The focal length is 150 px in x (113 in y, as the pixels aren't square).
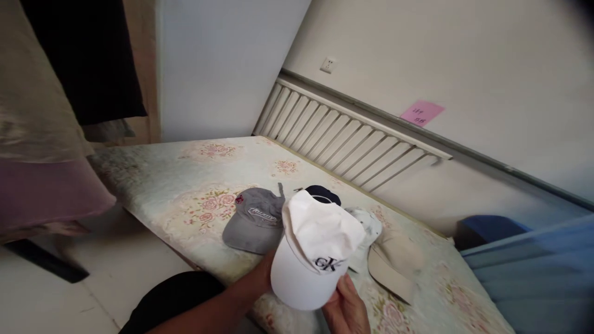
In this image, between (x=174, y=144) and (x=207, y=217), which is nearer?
(x=207, y=217)

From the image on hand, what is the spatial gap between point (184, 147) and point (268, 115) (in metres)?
0.74

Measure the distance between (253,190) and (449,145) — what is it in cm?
100.6

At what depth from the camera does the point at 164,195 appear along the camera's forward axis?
0.42 meters

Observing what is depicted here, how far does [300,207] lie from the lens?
305 mm

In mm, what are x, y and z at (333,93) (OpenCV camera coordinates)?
(228, -606, 923)

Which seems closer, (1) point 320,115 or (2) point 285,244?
(2) point 285,244

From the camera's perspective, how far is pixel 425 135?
0.79 meters

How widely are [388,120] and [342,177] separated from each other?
1.797 feet

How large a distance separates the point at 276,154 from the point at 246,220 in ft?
2.06

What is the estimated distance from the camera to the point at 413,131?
0.81 m

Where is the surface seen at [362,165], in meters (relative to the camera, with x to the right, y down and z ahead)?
(0.450, -0.020, 1.013)

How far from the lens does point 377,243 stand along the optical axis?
1.823ft

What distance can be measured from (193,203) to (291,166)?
0.56m

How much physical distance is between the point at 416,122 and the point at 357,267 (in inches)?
37.04

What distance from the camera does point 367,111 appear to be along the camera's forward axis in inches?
34.37

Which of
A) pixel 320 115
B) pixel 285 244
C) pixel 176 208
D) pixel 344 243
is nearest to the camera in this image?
pixel 344 243

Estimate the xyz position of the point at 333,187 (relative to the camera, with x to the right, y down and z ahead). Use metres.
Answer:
(0.219, 0.158, 0.869)

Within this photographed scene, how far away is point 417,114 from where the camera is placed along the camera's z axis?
2.624ft

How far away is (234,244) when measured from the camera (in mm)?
358

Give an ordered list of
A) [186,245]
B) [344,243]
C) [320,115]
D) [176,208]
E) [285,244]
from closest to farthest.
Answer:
1. [344,243]
2. [285,244]
3. [186,245]
4. [176,208]
5. [320,115]

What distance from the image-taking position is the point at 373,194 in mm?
1051

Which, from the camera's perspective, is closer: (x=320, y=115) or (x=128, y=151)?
(x=128, y=151)
